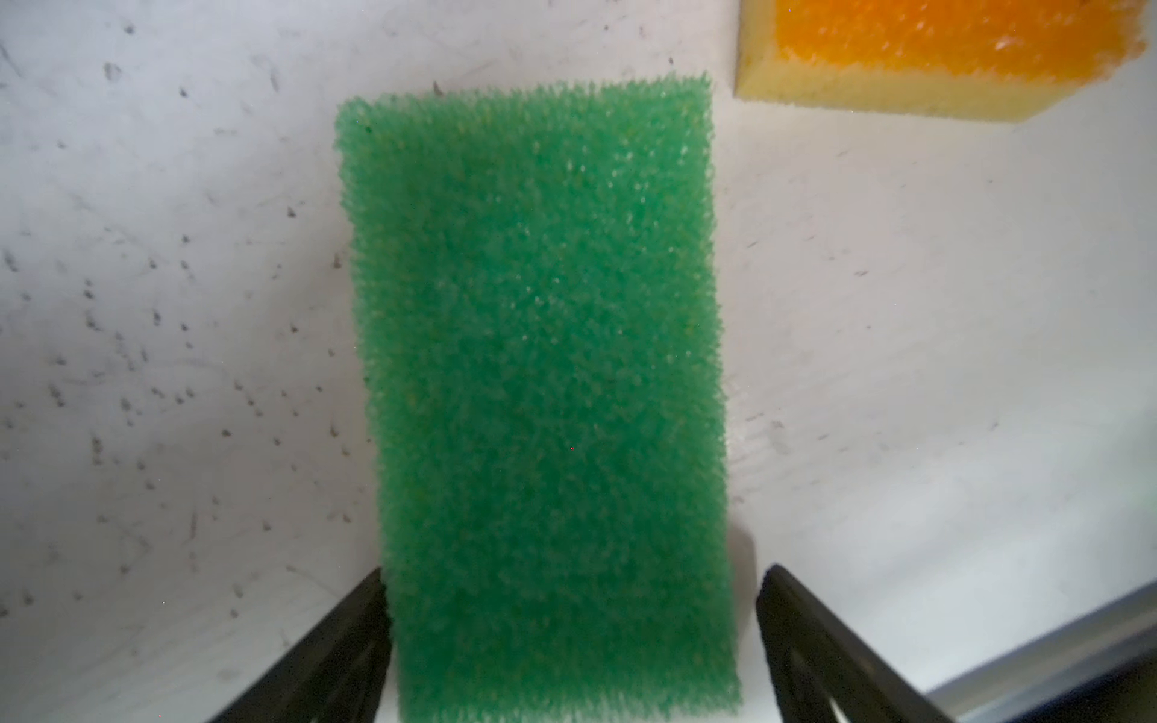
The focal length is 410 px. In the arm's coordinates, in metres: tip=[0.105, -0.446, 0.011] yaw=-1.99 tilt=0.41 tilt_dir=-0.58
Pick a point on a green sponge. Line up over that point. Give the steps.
Green sponge: at (528, 206)
Where the gripper would land: (576, 583)
Offset right in the picture ≈ -0.009 m
Offset up in the picture ≈ 0.076 m
Picture right, in the arm's axes = (cos(yaw), sin(yaw)) = (cos(-1.99), sin(-1.99)) = (-0.407, -0.913)
Picture up, in the arm's axes = (-sin(yaw), cos(yaw)) = (0.913, -0.407)
Move = offset right * picture right + offset up * picture up = -0.009 * (-0.407, -0.913) + 0.076 * (0.913, -0.407) = (0.073, -0.023) m
Target = tip + move = (0.105, -0.446) + (0.073, -0.023) = (0.178, -0.469) m
Distance to move = sqrt(0.073^2 + (-0.023)^2) = 0.077 m
Lined up already (within 0.02 m)? 0.077 >= 0.02, so no
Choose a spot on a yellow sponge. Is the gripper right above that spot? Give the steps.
Yellow sponge: at (982, 58)
Where the gripper would land: (576, 583)
Offset right in the picture ≈ 0.078 m
Offset up in the picture ≈ 0.104 m
Picture right, in the arm's axes = (cos(yaw), sin(yaw)) = (cos(-1.99), sin(-1.99)) = (-0.407, -0.913)
Picture up, in the arm's axes = (-sin(yaw), cos(yaw)) = (0.913, -0.407)
Move = offset right * picture right + offset up * picture up = 0.078 * (-0.407, -0.913) + 0.104 * (0.913, -0.407) = (0.063, -0.114) m
Target = tip + move = (0.105, -0.446) + (0.063, -0.114) = (0.168, -0.560) m
Distance to move = sqrt(0.063^2 + (-0.114)^2) = 0.130 m
Lined up (within 0.02 m)? 0.130 >= 0.02, so no
